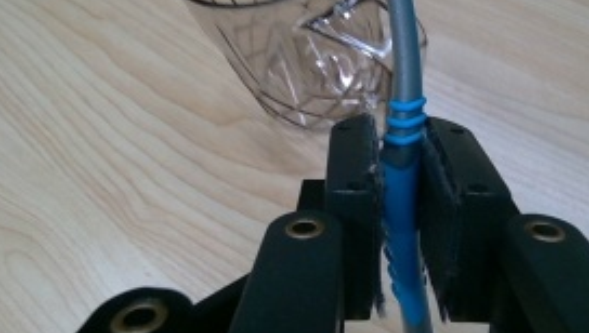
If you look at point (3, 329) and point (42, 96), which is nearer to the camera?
point (3, 329)

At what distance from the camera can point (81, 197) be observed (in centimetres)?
26.5

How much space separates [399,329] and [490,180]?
0.450 ft

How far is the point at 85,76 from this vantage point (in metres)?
0.299

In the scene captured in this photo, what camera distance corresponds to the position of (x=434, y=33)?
0.246 m

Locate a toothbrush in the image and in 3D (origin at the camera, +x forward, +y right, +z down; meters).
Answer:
(399, 163), at (0.092, 0.021, -0.001)

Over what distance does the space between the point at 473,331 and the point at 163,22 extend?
0.247m

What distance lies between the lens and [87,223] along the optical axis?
258 millimetres

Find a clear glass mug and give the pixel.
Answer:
[280, 20]

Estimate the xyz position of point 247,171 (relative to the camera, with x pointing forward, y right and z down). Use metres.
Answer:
(0.244, -0.022, 0.002)

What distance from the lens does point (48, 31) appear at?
0.325 m

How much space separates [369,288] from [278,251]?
21 mm

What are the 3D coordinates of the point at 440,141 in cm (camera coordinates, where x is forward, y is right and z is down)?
(8.9, 2.8, -0.5)

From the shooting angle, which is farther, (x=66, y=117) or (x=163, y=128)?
(x=66, y=117)

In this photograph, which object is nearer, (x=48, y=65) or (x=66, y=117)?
(x=66, y=117)

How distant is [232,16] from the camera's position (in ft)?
0.519

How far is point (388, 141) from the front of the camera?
9.2 centimetres

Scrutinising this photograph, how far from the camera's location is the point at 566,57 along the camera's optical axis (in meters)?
0.220

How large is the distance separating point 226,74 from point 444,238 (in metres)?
0.213
